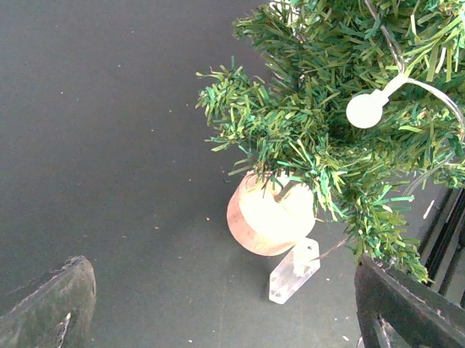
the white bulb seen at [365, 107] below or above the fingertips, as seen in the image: Above.
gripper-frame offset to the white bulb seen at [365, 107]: Right 6.2 cm / up 2.8 cm / forward 7.5 cm.
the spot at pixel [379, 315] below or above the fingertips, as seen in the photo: Below.
